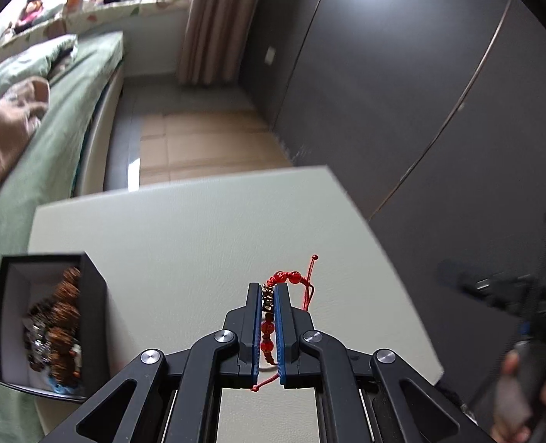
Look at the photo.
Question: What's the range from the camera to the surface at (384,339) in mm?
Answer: 223 mm

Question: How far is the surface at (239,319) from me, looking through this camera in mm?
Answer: 87 mm

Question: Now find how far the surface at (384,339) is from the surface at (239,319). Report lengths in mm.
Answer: 216 mm

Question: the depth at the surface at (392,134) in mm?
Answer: 598 mm

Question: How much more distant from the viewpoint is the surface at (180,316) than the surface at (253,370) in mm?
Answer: 126 mm

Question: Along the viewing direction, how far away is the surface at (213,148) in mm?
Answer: 1031 mm

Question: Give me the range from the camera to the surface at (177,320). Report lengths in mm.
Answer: 188 mm

